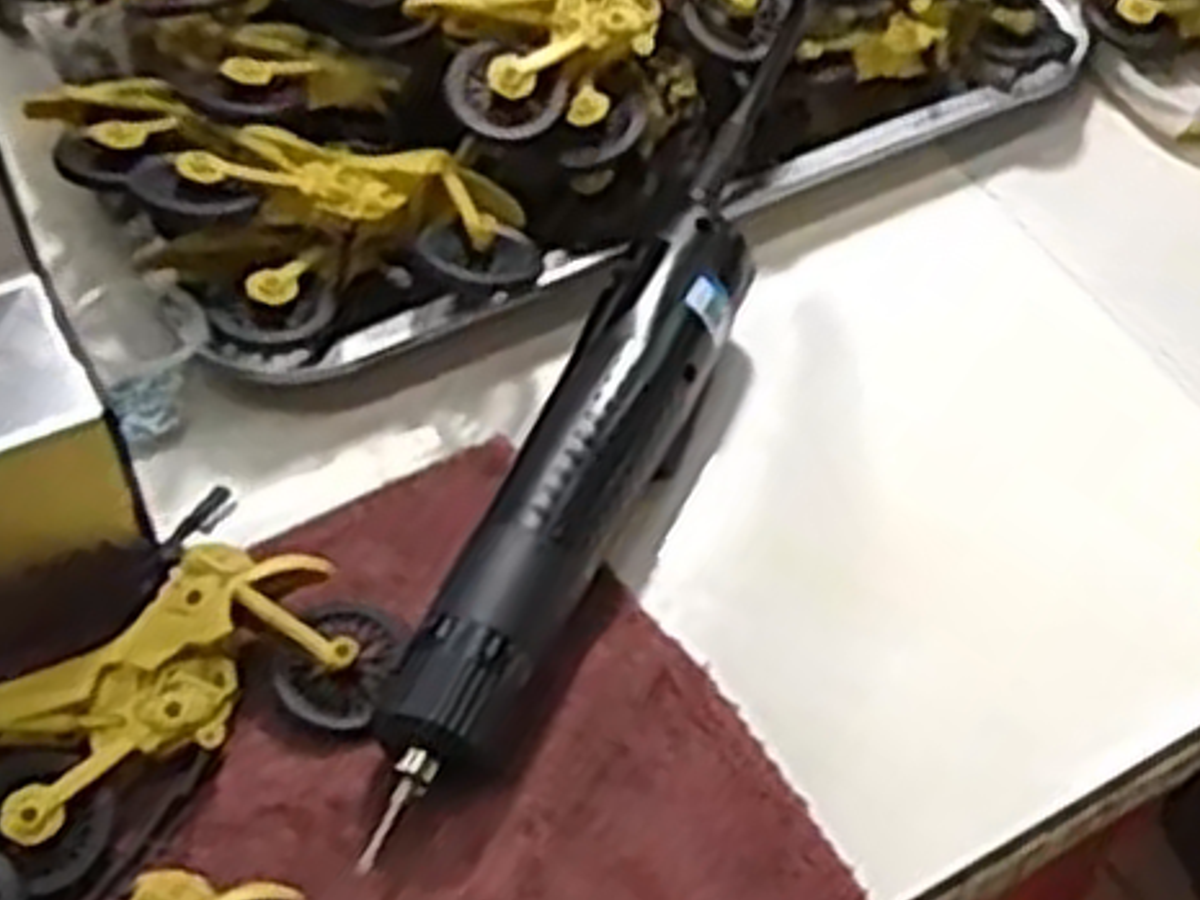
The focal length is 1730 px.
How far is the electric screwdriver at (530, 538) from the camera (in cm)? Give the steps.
Edges: (728, 220), (360, 873)
Actual size parallel to the image plane ~ 21.2 cm
Apparent size = sqrt((728 - 360)**2 + (873 - 220)**2) = 750 px
Depth = focal length * actual size / apparent size = 1730 * 21.2 / 750 = 48.9 cm
